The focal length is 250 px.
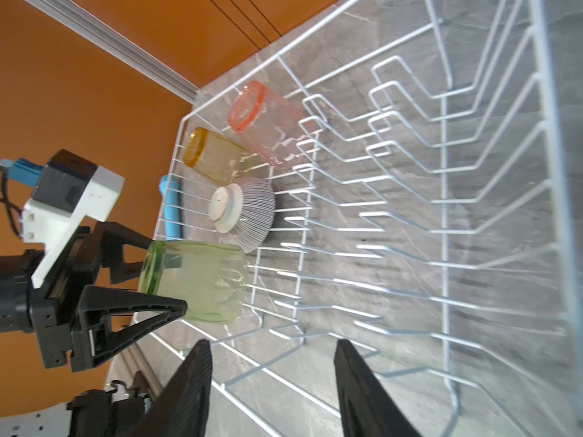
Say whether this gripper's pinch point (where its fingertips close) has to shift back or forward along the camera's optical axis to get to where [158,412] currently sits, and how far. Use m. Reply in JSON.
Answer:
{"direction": "back", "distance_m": 0.036}

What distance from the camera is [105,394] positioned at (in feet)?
1.450

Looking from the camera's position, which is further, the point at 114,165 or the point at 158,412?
the point at 114,165

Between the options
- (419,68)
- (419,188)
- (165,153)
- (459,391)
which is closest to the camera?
(459,391)

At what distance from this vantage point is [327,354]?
0.911ft

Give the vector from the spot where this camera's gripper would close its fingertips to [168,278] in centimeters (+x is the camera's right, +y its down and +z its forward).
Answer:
(-10.7, 0.4, 12.6)

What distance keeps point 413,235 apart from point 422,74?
172mm

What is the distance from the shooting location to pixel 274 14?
19.18 inches

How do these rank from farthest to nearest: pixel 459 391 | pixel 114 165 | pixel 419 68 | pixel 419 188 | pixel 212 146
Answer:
pixel 114 165
pixel 212 146
pixel 419 68
pixel 419 188
pixel 459 391

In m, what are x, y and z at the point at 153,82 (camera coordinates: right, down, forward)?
(-0.423, -0.393, 0.718)

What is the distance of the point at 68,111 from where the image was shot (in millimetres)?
585

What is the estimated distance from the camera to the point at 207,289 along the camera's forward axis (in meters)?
0.241

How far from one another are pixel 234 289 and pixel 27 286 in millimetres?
164

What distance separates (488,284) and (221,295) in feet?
0.764

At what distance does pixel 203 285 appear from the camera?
0.239 m

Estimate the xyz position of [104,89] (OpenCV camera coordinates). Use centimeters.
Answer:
(-51.4, -33.1, 63.2)

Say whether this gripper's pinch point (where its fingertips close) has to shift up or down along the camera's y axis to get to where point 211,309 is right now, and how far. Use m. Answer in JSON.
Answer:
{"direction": "down", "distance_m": 0.038}

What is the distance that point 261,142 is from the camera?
12.22 inches

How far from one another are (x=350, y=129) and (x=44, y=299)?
1.119 ft

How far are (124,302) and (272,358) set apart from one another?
0.206 meters

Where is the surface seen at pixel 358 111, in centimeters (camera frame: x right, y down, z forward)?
(8.7, -13.2, 32.5)

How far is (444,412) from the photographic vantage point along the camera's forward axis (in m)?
0.204

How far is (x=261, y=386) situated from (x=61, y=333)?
0.784ft

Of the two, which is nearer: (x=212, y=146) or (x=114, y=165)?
(x=212, y=146)

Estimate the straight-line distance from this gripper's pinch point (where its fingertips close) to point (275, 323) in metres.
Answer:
0.256

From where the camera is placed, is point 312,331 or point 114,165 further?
point 114,165

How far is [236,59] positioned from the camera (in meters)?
0.626
